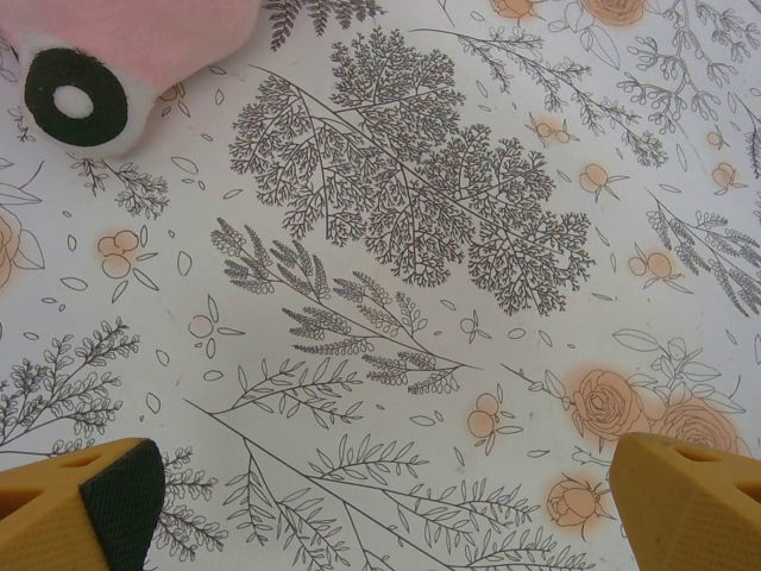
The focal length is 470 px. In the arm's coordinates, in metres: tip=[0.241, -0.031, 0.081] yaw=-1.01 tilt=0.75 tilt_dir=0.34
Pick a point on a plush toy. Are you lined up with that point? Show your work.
Plush toy: pixel (99, 60)
Where the gripper would land, going straight down: (343, 444)
Error right in the picture ~ -0.080 m
Error up in the picture ~ 0.114 m
Picture right, in the arm's axes = (cos(yaw), sin(yaw)) = (cos(-1.01), sin(-1.01)) = (0.532, -0.847)
Picture up, in the arm's axes = (-sin(yaw), cos(yaw)) = (0.847, 0.532)
Move = error right * picture right + error up * picture up = -0.080 * (0.532, -0.847) + 0.114 * (0.847, 0.532) = (0.054, 0.128) m
Goal = tip + move = (0.241, -0.031) + (0.054, 0.128) = (0.295, 0.097) m
Length of the move = sqrt(0.054**2 + 0.128**2) = 0.139 m
Lined up (within 0.02 m)? 0.139 >= 0.02, so no
